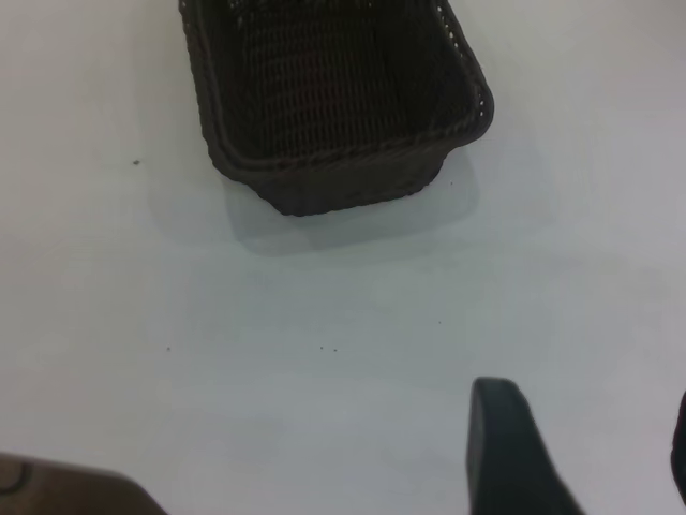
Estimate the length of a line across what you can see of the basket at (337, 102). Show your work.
Real span ≈ 19.9 cm
Edges: (199, 107), (493, 107)
Span in the image = 493 - 199 = 294 px
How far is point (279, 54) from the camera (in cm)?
59.3
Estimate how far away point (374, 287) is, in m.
0.49
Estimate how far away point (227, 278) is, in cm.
48.9
